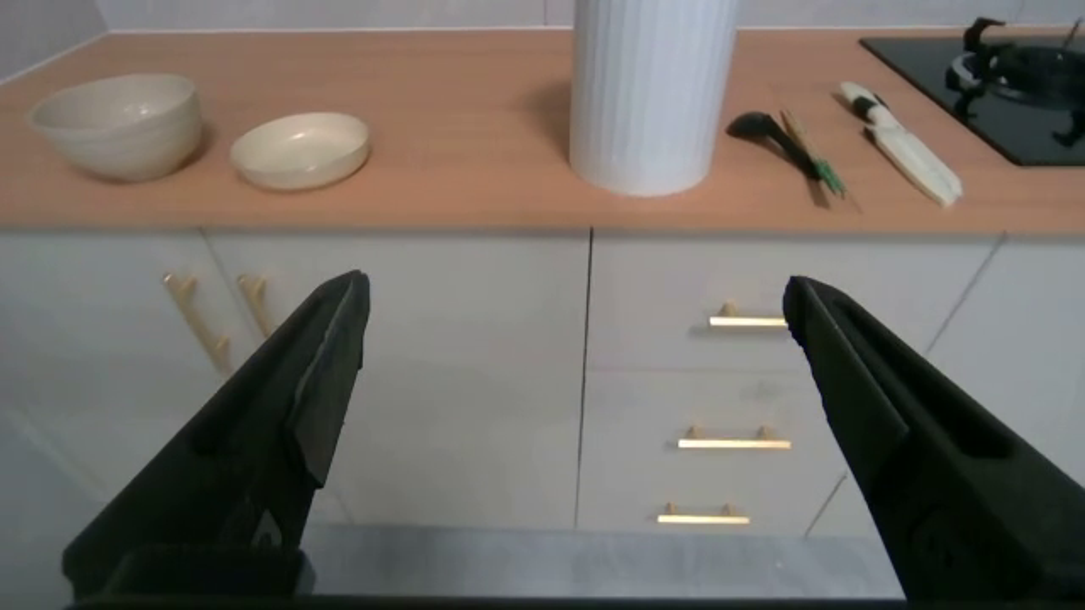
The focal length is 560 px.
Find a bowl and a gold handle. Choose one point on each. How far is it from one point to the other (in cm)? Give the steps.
Bowl: at (302, 151), depth ≈ 56.7 cm
Gold handle: at (178, 285), depth ≈ 56.8 cm
Difference in the image plane ≈ 18.8 cm
Depth difference = 56.8 − 56.7 = 0.1 cm
Total distance = √(difference in the image plane² + depth difference²) = √(18.8² + 0.1²) = 18.8 cm
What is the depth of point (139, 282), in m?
0.570
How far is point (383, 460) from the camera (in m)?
0.802
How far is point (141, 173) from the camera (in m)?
0.524
